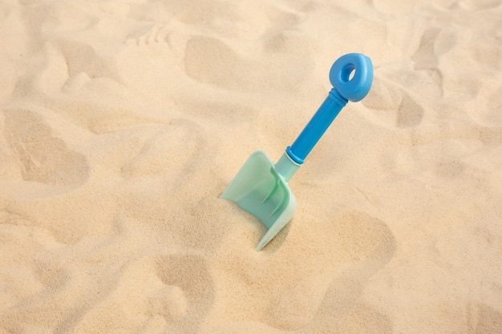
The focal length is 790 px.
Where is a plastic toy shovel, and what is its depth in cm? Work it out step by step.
Location: (276, 177)
Opposite edges: (257, 249), (366, 57)
Apparent size = sqrt((366 - 257)**2 + (249 - 57)**2) = 221 px
Real size ~ 33.8 cm
Depth = focal length * real size / apparent size = 790 * 33.8 / 221 = 120.8 cm
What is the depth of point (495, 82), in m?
1.55
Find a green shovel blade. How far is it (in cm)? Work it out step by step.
Location: (262, 195)
Opposite edges: (247, 160), (278, 231)
Apparent size = sqrt((278 - 247)**2 + (231 - 160)**2) = 77 px
Real size ~ 12.4 cm
Depth = focal length * real size / apparent size = 790 * 12.4 / 77 = 127.2 cm
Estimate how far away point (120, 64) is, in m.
1.51
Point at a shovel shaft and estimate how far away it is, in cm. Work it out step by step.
Location: (342, 93)
Opposite edges: (293, 160), (366, 56)
Apparent size = sqrt((366 - 293)**2 + (160 - 56)**2) = 127 px
Real size ~ 18.5 cm
Depth = focal length * real size / apparent size = 790 * 18.5 / 127 = 115.1 cm
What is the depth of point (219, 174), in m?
1.30
